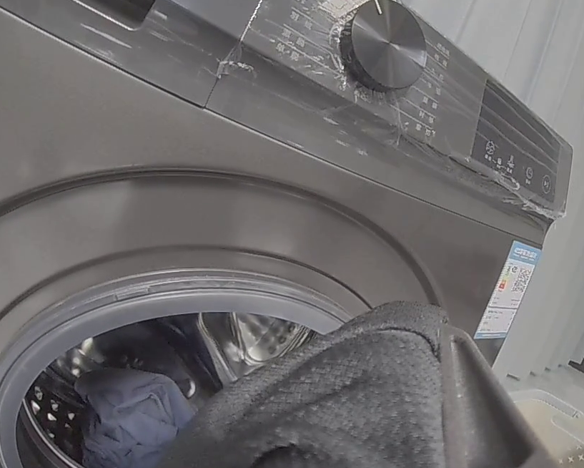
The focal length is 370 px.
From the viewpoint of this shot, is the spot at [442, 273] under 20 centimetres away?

Nope.

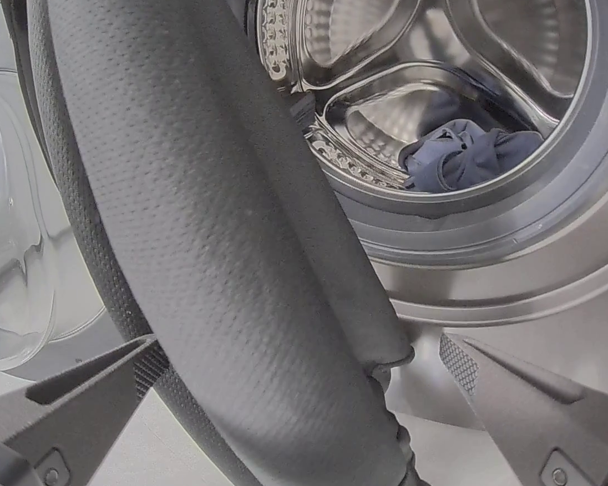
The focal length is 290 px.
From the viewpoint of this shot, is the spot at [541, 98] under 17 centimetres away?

Nope.

